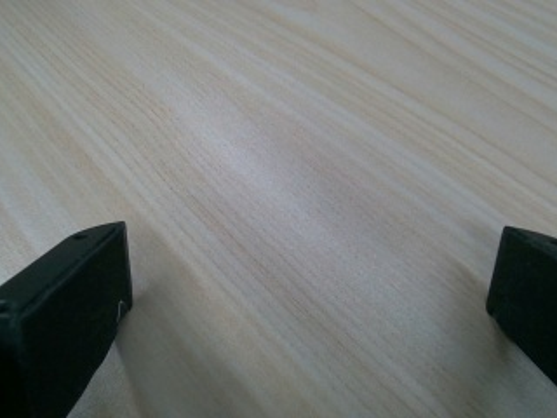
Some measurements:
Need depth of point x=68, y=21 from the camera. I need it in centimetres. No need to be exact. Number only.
15
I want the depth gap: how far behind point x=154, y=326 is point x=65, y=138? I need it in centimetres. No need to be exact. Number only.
3
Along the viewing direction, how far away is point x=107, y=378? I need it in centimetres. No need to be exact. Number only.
9
